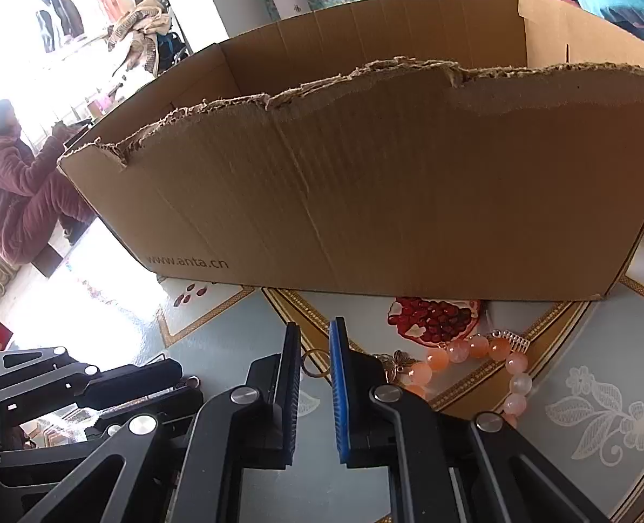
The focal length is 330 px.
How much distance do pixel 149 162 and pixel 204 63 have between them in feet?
0.667

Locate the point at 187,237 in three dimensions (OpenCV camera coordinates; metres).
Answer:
(-0.073, -0.013, 0.171)

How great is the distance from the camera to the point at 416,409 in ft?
0.241

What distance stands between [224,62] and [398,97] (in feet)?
0.954

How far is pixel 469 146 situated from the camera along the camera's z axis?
3.42 inches

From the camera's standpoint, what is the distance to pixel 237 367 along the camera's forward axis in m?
0.161

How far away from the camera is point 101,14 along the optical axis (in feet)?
4.911

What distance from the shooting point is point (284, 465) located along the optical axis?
2.76 inches

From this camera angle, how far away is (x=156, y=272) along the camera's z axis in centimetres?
22.5

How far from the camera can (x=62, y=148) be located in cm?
100.6

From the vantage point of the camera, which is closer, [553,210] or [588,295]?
[553,210]

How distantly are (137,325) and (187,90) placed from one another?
20.2 centimetres

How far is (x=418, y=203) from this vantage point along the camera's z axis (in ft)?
0.362

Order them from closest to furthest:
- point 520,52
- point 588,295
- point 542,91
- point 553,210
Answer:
point 542,91 < point 553,210 < point 588,295 < point 520,52

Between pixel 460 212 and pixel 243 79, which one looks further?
pixel 243 79

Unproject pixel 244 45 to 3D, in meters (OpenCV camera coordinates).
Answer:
(-0.077, -0.216, 0.275)

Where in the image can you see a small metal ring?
(312, 363)

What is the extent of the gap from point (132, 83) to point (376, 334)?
6.072 feet
